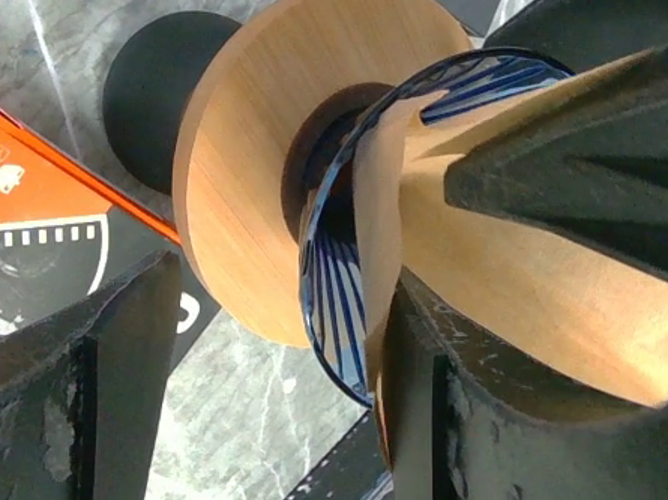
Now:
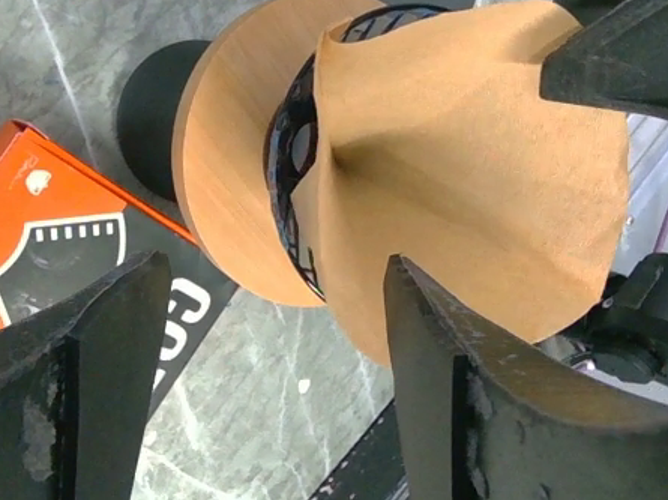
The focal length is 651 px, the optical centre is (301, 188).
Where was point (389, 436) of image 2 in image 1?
[372, 434]
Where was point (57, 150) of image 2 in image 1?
[32, 141]
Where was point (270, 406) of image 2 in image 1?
[253, 406]
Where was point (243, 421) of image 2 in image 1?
[223, 421]
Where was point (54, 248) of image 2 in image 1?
[25, 254]
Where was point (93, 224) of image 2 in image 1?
[72, 227]
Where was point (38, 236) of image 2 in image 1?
[7, 240]
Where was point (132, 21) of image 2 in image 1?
out of view
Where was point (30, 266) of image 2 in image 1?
out of view
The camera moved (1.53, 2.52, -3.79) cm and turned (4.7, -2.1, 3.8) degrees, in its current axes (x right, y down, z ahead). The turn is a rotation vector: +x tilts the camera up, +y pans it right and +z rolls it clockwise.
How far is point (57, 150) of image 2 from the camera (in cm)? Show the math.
Match in image 1: (32, 141)
Lens distortion: small
Corrected for the turn = (32, 141) rotated by (-4.7, 2.1, -3.8) degrees = (59, 212)
Disparity in y = 212 - 150 = 62 px
Pixels from centre = 212 - 188 = 24 px
Depth = (focal length * move down - pixels from centre * move ahead) / disparity = (651 * 2.52 - 24 * (-3.79)) / 62 = (1640.52 - (-90.96)) / 62 = 1731.48 / 62 = 27.9 cm
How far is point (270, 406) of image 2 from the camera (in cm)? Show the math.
Match in image 1: (253, 406)
Lens distortion: small
Corrected for the turn = (253, 406) rotated by (-4.7, 2.1, -3.8) degrees = (293, 469)
Disparity in y = 469 - 406 = 63 px
Pixels from centre = 469 - 188 = 281 px
Depth = (focal length * move down - pixels from centre * move ahead) / disparity = (651 * 2.52 - 281 * (-3.79)) / 63 = (1640.52 - (-1064.99)) / 63 = 2705.51 / 63 = 42.9 cm
